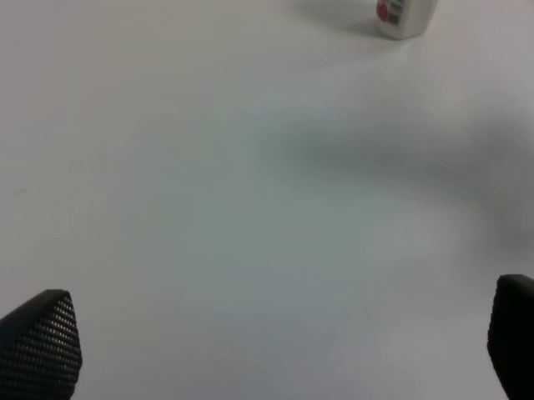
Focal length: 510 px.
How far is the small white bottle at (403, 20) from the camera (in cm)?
51.9
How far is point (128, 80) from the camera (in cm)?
50.2
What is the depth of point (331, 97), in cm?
48.9
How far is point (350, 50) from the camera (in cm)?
52.4
